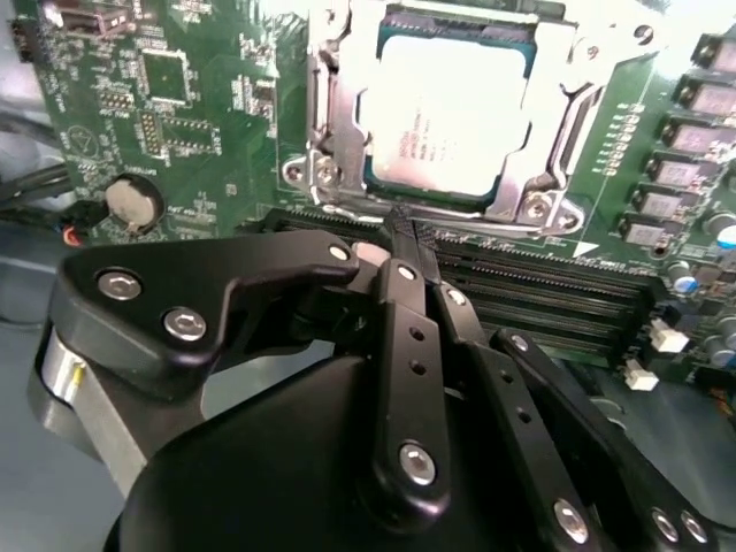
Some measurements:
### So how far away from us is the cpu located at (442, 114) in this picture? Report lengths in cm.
13.2 cm

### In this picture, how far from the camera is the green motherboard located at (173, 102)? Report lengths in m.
0.155 m

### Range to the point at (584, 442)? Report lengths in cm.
9.4 cm

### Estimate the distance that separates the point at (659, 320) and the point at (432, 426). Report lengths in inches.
4.8 in

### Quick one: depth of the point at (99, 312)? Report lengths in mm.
66 mm

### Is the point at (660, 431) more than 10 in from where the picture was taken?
Nope

